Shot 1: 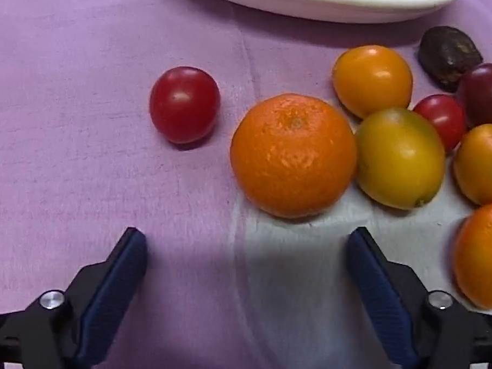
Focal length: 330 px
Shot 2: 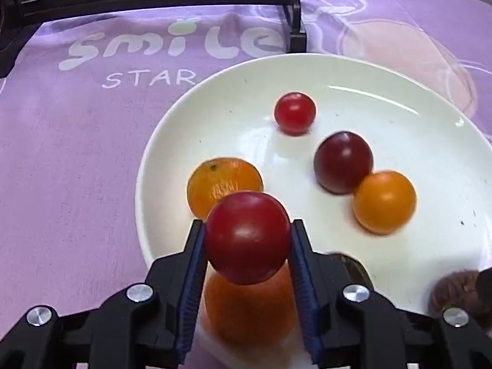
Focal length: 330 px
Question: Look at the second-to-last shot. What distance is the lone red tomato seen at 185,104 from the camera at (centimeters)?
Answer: Roughly 12.9 cm.

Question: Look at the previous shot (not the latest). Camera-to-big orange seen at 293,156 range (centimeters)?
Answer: 10.5 cm, roughly.

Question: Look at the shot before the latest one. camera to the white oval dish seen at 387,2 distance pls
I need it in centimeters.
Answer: Estimated at 14.9 cm.

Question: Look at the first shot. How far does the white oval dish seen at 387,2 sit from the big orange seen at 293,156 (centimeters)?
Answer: My estimate is 10.6 cm.

